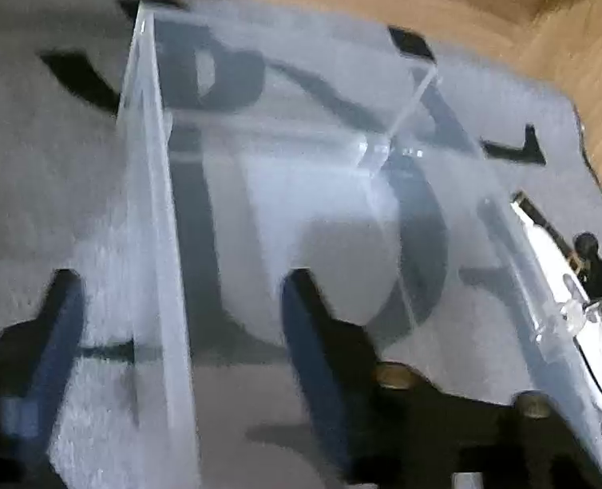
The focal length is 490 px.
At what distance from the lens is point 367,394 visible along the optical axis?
8.0 cm

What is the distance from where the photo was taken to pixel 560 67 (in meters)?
0.355

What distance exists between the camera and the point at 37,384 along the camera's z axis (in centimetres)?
7.3

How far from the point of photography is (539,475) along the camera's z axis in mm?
63

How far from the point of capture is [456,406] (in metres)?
0.080

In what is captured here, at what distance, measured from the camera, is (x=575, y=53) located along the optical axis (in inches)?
13.40

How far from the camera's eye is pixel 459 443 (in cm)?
7.0
